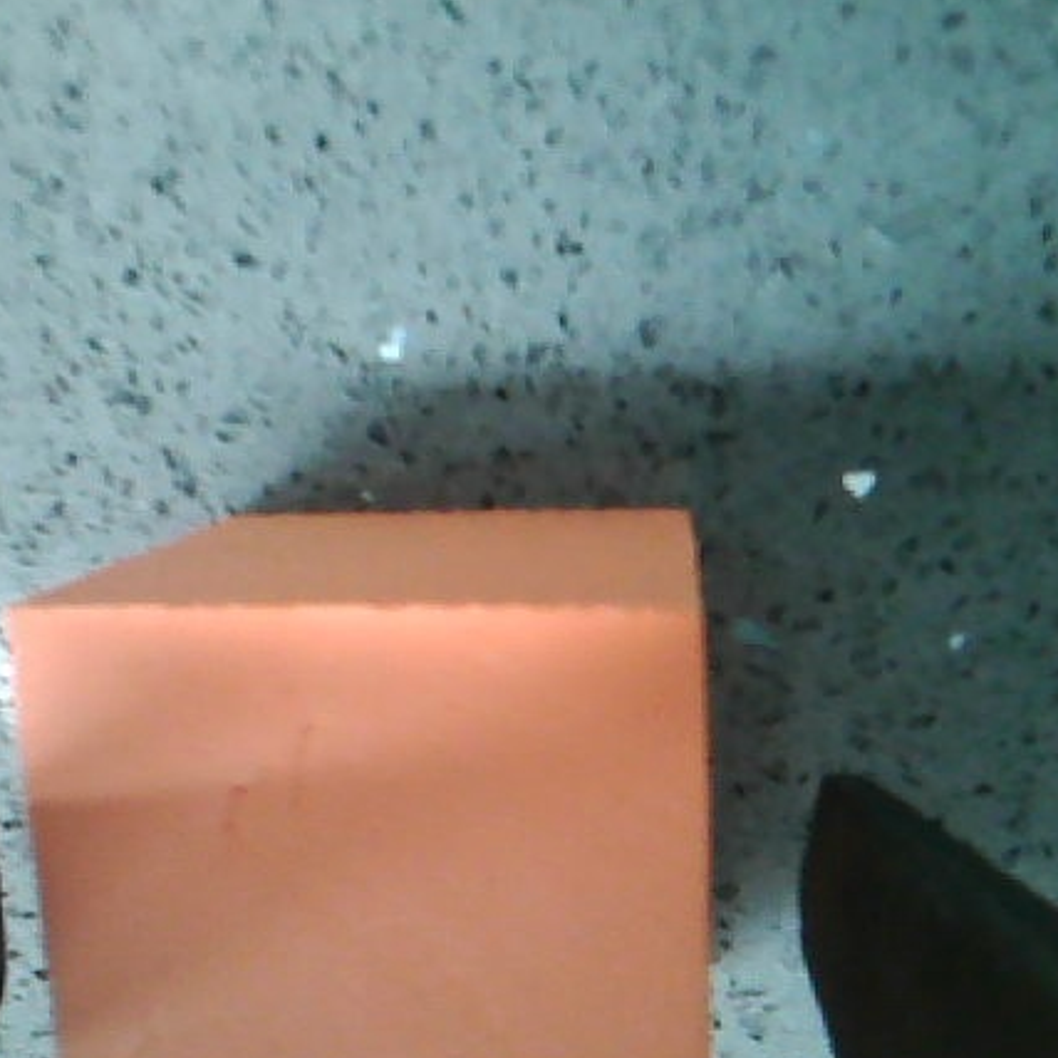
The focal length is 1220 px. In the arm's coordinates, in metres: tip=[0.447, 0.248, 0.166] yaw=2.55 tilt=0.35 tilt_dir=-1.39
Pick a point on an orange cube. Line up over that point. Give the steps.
Orange cube: pixel (370, 836)
Spot straight below the gripper: (429, 881)
Offset right in the image ≈ -0.002 m
Offset up in the image ≈ 0.010 m
Image right, in the arm's axes = (cos(yaw), sin(yaw)) = (cos(2.55), sin(2.55)) = (-0.830, 0.558)
Image up, in the arm's axes = (-sin(yaw), cos(yaw)) = (-0.558, -0.830)
Move = offset right × image right + offset up × image up = -0.002 × (-0.830, 0.558) + 0.010 × (-0.558, -0.830) = (-0.004, -0.009) m
Target = tip + move = (0.447, 0.248) + (-0.004, -0.009) = (0.443, 0.239) m
Distance to move = √((-0.004)² + (-0.009)²) = 0.010 m
Lined up before moving (within 0.02 m)? 0.010 < 0.02, so yes
